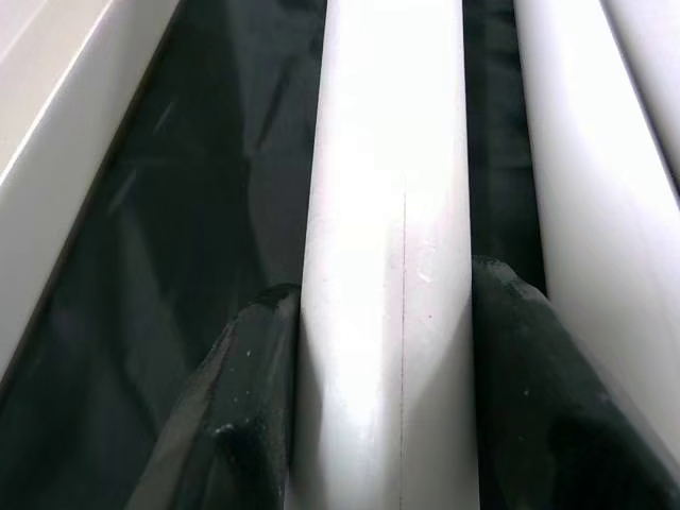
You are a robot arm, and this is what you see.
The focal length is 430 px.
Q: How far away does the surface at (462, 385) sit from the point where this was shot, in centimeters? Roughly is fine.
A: Approx. 8 cm.
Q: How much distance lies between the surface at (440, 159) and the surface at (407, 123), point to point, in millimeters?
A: Approx. 11 mm.
